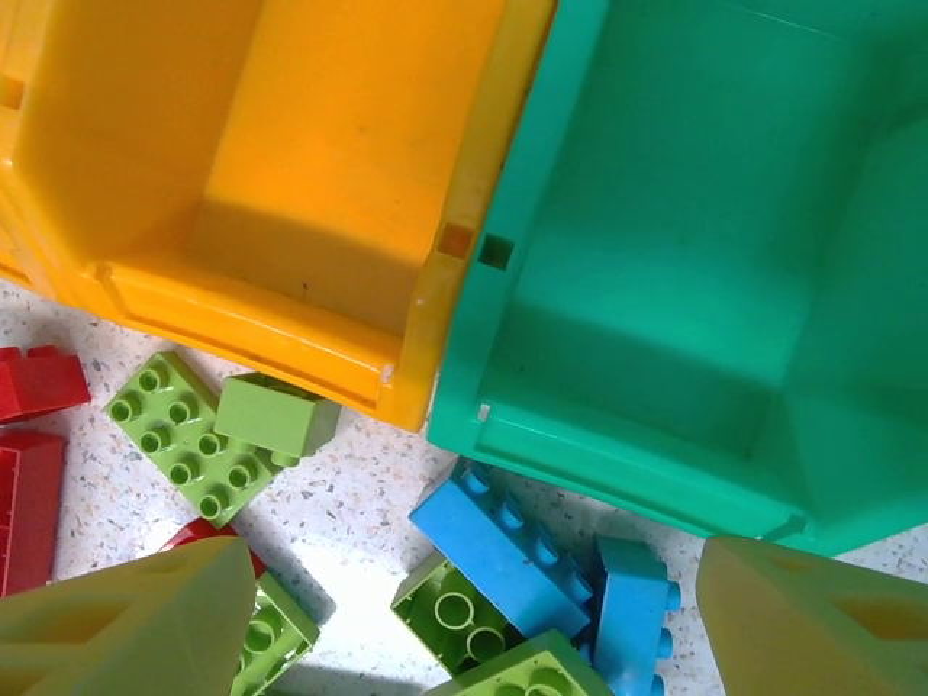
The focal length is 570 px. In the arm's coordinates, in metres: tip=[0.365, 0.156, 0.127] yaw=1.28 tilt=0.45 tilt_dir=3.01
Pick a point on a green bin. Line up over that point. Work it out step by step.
Green bin: pixel (696, 218)
Going straight down, the gripper lands at: (493, 465)
Error right in the picture ≈ 0.070 m
Error up in the picture ≈ 0.079 m
Picture right, in the arm's axes = (cos(yaw), sin(yaw)) = (cos(1.28), sin(1.28)) = (0.287, 0.958)
Picture up, in the arm's axes = (-sin(yaw), cos(yaw)) = (-0.958, 0.287)
Move = error right × picture right + error up × picture up = 0.070 × (0.287, 0.958) + 0.079 × (-0.958, 0.287) = (-0.056, 0.090) m
Target = tip + move = (0.365, 0.156) + (-0.056, 0.090) = (0.309, 0.246) m
Length of the move = √((-0.056)² + 0.090²) = 0.106 m
Lined up already (within 0.02 m)? 0.106 ≥ 0.02, so no
